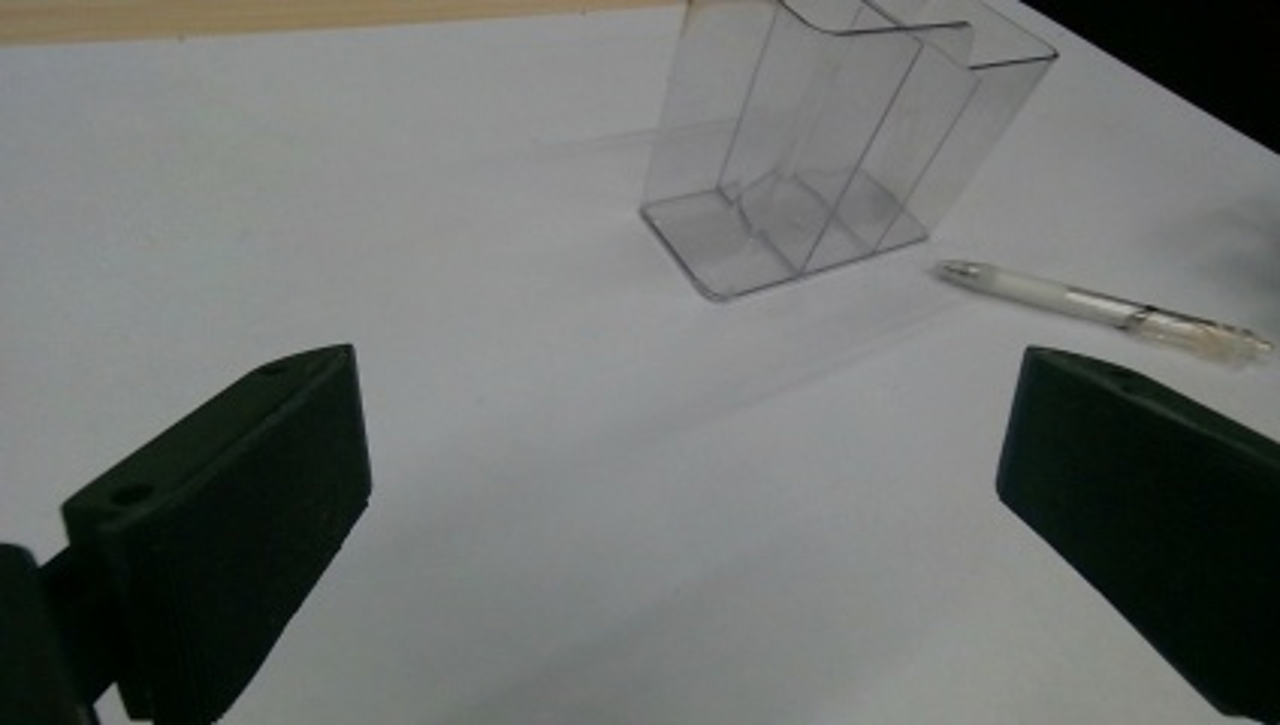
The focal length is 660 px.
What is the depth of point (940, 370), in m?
0.244
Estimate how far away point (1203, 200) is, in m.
0.378
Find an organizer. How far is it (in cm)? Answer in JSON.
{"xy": [837, 137], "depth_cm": 20.0}
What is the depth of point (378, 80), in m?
0.293
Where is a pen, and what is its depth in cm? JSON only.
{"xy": [1100, 303], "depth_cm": 27.6}
